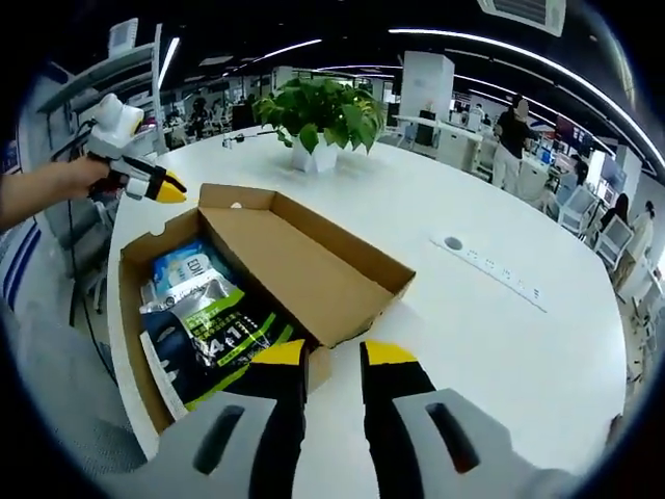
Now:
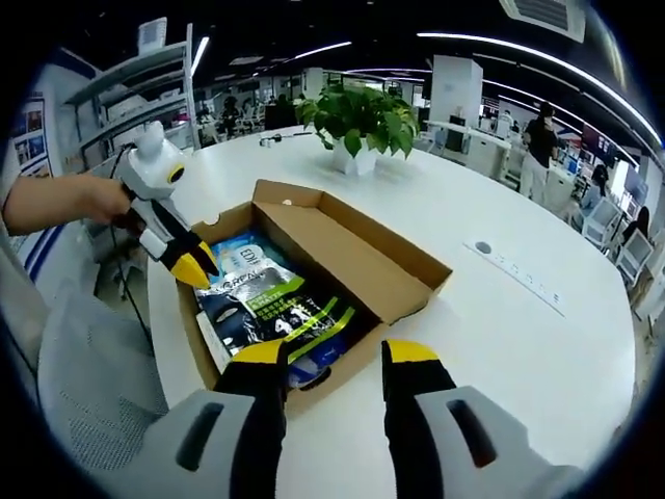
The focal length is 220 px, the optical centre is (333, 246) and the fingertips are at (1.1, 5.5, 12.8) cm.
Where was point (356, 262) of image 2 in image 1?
[302, 270]
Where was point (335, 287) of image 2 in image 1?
[271, 303]
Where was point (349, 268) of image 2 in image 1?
[291, 279]
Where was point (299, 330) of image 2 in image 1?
[234, 351]
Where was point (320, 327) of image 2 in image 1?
[256, 349]
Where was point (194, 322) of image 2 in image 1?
[138, 342]
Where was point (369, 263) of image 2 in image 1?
[318, 270]
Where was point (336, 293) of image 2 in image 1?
[273, 309]
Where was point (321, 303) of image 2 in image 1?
[259, 320]
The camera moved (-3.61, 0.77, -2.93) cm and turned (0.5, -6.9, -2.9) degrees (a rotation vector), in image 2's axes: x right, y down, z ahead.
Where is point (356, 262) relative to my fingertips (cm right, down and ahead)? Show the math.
In image 1: (302, 270)
Lens distortion: small
With the camera's turn undone = (302, 270) rotated by (-0.5, 6.9, 2.9) degrees = (327, 271)
Shift in x = 327 - 356 = -29 px
Pixels from centre = 327 - 333 = -6 px
Depth = (focal length * move right - pixels from centre * move ahead) / shift = (220 * (-3.61) - (-6) * (-2.93)) / (-29) = (-794.2 - 17.58) / (-29) = -811.78 / (-29) = 28.0 cm
Right of the camera = (x - centre x) * depth / focal length = (356 - 333) * 28.0 / 220 = 2.9 cm
Down from the camera = (y - centre y) * depth / focal length = (262 - 246) * 28.0 / 220 = 2.0 cm
From the fingertips = (right, down, depth) - fingertips = (2.9, 2.0, 28.0) - (1.1, 5.5, 12.8) = (1.8, -3.5, 15.2) cm
Between the fingers? no
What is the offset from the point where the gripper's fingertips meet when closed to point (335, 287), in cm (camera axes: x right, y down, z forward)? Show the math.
In image 1: (271, 303)
Lens distortion: small
With the camera's turn undone = (271, 303) rotated by (-0.5, 6.9, 2.9) degrees = (296, 301)
Shift in x = 296 - 335 = -39 px
Pixels from centre = 296 - 333 = -37 px
Depth = (focal length * move right - pixels from centre * move ahead) / shift = (220 * (-3.61) - (-37) * (-2.93)) / (-39) = (-794.2 - 108.41) / (-39) = -902.61 / (-39) = 23.1 cm
Right of the camera = (x - centre x) * depth / focal length = (335 - 333) * 23.1 / 220 = 0.2 cm
Down from the camera = (y - centre y) * depth / focal length = (287 - 246) * 23.1 / 220 = 4.3 cm
From the fingertips = (right, down, depth) - fingertips = (0.2, 4.3, 23.1) - (1.1, 5.5, 12.8) = (-0.9, -1.2, 10.3) cm
Between the fingers? no
